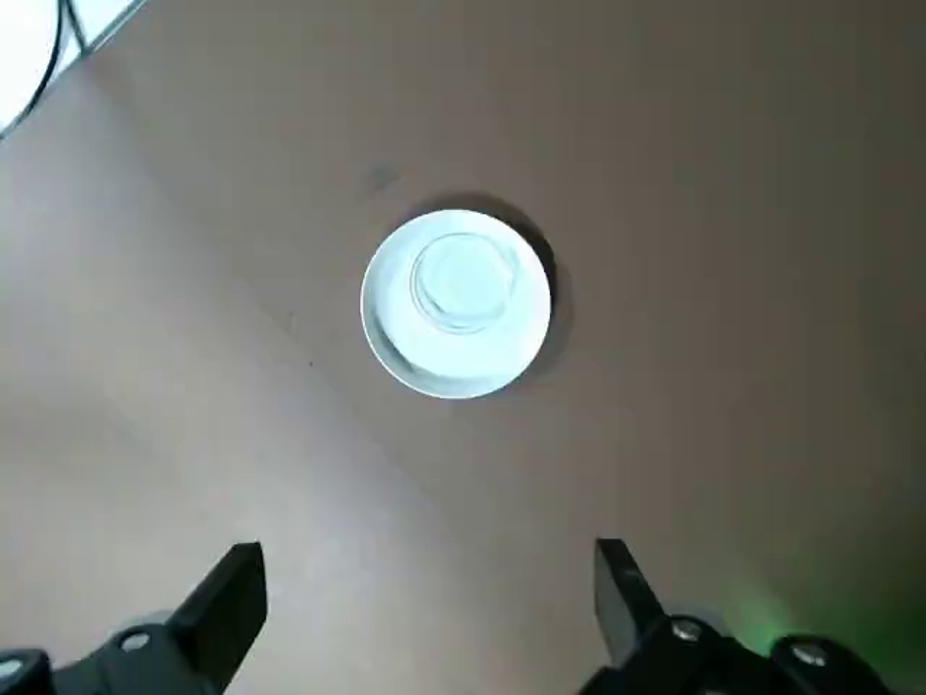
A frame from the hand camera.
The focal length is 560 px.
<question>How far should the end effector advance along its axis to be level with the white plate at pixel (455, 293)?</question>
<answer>16.1 inches.</answer>
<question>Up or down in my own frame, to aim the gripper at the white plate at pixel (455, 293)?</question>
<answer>Up.</answer>
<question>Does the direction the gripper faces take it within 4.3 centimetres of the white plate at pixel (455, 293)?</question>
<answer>Nope.</answer>
